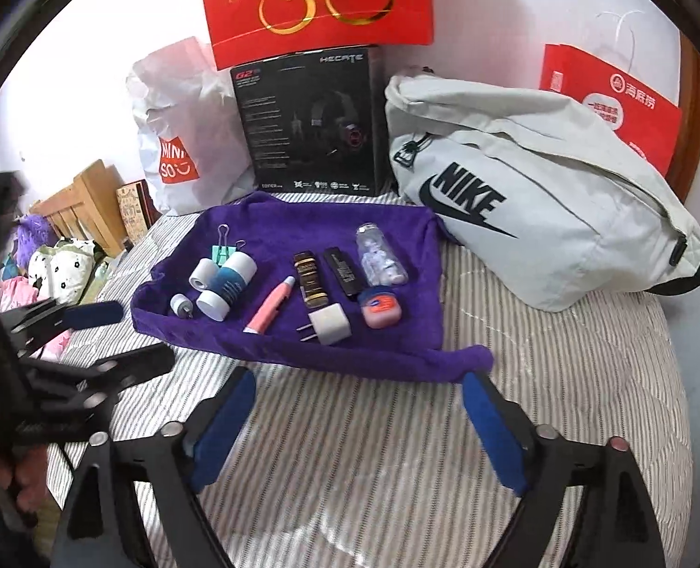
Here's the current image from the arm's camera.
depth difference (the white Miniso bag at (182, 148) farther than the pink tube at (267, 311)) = 5.9 centimeters.
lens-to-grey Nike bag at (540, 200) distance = 20.8 centimeters.
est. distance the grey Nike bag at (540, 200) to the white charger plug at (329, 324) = 22.1 centimeters.
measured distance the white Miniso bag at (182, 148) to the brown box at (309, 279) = 28.8 centimeters.
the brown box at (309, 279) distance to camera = 30.4 centimeters.
